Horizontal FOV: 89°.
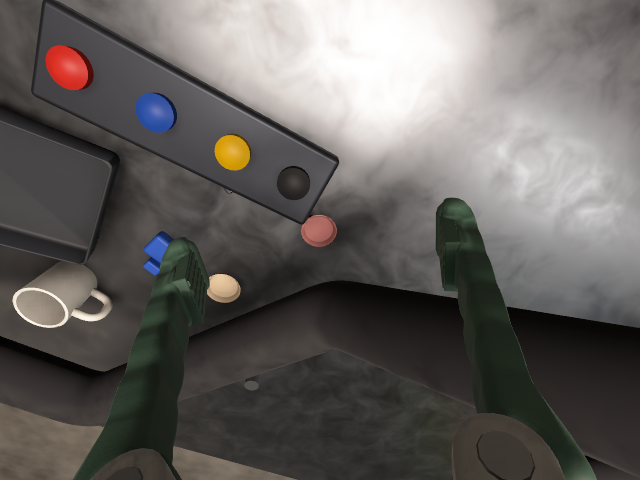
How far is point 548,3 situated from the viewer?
0.335 m

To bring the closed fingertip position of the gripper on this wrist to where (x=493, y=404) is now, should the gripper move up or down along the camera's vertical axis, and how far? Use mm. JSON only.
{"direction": "down", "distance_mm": 35}

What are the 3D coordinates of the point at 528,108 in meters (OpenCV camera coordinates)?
(0.246, -0.155, 0.383)

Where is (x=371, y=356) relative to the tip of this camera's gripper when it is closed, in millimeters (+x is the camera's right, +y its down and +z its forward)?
(43, 92, 86)

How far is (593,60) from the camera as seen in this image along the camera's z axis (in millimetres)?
360

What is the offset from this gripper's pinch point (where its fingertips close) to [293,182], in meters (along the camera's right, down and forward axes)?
(-0.026, -0.063, 0.165)

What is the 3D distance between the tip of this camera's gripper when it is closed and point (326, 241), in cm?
27.4

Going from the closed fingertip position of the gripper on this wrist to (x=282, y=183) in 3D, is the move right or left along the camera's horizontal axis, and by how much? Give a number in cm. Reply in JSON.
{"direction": "left", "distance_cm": 3.8}

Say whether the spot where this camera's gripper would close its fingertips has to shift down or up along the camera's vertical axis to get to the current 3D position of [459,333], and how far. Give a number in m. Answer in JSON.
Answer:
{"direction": "down", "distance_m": 0.057}

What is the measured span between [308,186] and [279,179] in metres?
0.032

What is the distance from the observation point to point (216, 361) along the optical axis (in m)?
0.352

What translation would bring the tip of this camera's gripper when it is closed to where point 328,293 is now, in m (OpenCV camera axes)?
(0.010, 0.050, 0.137)

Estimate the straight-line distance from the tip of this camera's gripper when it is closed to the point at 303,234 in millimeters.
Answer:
266

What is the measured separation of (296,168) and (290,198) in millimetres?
34

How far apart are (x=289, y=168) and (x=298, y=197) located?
0.108 feet

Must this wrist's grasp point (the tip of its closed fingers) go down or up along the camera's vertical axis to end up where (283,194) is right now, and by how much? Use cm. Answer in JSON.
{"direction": "up", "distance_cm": 5.2}

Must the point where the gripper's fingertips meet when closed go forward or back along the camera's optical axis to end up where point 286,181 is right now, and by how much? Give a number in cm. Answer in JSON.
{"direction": "forward", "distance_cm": 16.5}

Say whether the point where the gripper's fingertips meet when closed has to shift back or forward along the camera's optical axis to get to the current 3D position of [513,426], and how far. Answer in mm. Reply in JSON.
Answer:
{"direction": "back", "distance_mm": 112}

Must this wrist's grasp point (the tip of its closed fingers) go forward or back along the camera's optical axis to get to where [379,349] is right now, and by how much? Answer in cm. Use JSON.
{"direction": "forward", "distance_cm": 7.3}

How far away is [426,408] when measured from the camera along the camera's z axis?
0.639 m
